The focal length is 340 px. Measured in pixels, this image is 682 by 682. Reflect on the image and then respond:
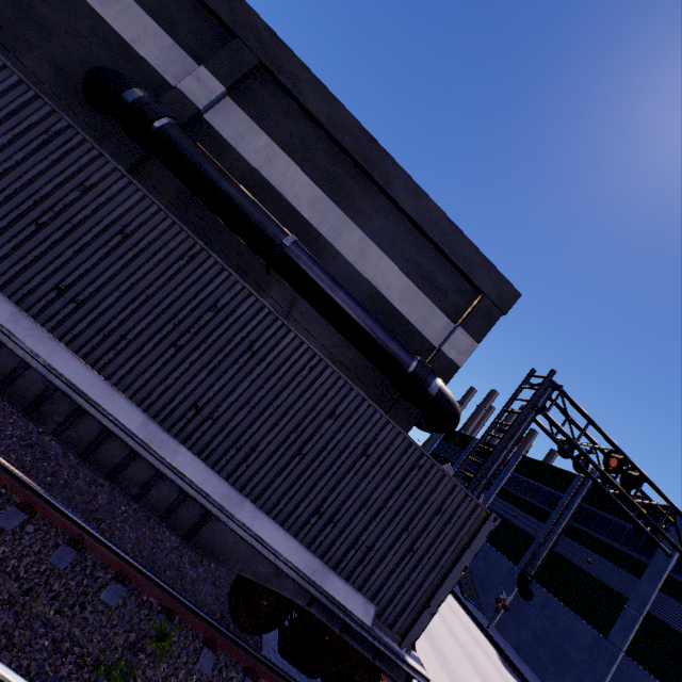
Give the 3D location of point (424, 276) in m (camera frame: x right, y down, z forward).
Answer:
(2.77, -2.13, 11.28)

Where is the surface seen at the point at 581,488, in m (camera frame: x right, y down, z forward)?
(20.49, 12.59, 29.08)

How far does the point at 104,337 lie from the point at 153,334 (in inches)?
25.2

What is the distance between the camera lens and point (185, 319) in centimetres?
517

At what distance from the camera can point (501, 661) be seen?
66.5ft

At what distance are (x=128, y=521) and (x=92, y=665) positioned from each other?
232 centimetres

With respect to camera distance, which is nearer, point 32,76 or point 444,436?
point 32,76

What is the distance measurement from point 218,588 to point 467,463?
7.43 metres

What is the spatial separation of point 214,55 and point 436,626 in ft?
78.2

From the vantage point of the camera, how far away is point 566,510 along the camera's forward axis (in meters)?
28.6

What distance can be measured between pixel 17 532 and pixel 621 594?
33.4m

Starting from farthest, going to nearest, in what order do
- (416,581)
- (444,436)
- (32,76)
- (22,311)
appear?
1. (444,436)
2. (32,76)
3. (416,581)
4. (22,311)

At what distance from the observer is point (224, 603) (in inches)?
228

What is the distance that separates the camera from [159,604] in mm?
4738

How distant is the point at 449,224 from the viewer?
1130 cm

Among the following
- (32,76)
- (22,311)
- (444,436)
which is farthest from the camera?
(444,436)

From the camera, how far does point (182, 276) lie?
5203 millimetres

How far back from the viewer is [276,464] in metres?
5.34

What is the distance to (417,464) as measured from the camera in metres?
5.81

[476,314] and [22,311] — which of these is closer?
[22,311]

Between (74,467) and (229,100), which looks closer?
(74,467)

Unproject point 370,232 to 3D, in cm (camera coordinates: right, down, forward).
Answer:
(94, -348, 1096)

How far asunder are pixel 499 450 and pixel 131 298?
31.8 feet
